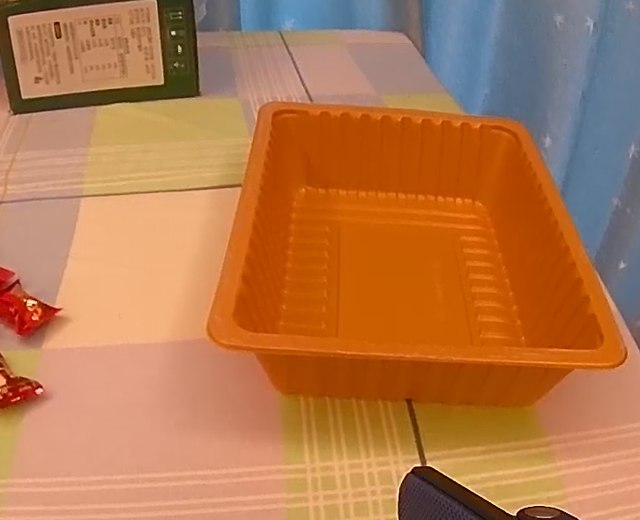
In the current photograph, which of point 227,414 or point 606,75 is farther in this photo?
point 606,75

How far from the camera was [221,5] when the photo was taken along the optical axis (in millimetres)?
879

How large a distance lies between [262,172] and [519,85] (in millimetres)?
672

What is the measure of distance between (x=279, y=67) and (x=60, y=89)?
0.826ft

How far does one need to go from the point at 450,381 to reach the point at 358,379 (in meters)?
0.049

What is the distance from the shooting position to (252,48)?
0.803 m

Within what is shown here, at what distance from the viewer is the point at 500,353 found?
1.016 feet

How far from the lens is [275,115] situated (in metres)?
0.510

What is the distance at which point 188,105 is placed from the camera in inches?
25.82

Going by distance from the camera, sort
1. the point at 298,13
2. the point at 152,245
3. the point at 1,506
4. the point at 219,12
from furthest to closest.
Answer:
the point at 298,13
the point at 219,12
the point at 152,245
the point at 1,506

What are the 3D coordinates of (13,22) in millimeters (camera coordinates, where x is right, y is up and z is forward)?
(-294, 246, 583)

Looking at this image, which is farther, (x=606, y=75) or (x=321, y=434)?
(x=606, y=75)

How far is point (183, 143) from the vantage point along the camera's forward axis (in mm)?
594

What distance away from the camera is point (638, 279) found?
1.161 metres

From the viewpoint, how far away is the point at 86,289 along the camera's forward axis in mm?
430

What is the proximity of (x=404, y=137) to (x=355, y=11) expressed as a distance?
498mm

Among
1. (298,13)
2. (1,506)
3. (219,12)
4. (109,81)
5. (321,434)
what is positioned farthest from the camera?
(298,13)

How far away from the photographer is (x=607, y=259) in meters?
1.157

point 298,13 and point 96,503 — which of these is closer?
point 96,503

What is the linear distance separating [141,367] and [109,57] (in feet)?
1.256

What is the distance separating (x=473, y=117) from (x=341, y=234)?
15.1 cm

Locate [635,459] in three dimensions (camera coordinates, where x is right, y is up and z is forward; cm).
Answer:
(18.8, -10.8, 34.2)

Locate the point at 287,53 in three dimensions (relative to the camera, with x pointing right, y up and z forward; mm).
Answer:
(-33, 254, 791)
